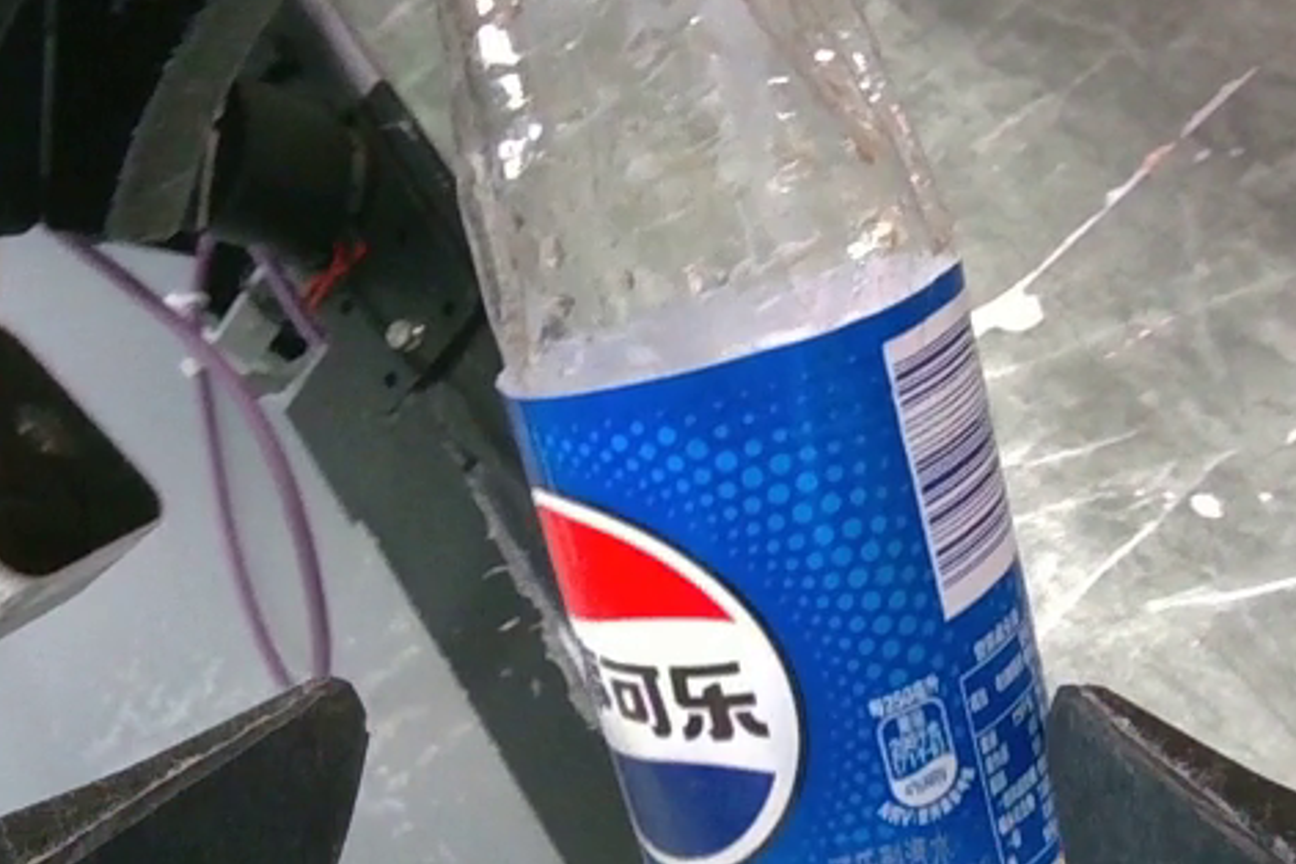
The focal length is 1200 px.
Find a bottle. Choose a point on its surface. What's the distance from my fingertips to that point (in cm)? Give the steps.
Where the fingertips would meet: at (704, 706), depth: about 14.9 cm
Bottle: at (708, 224), depth: about 11.8 cm
Ahead = object depth - fingertip depth = 11.8 - 14.9 = -3.1 cm
Right of the fingertips: about 0.2 cm
Down from the fingertips: about -5.1 cm
Distance = sqrt(ahead^2 + right^2 + down^2) = sqrt((-3.1)^2 + 0.2^2 + (-5.1)^2) = 6.0 cm
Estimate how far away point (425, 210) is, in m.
0.465
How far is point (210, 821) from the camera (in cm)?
10.9
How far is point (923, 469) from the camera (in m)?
0.124
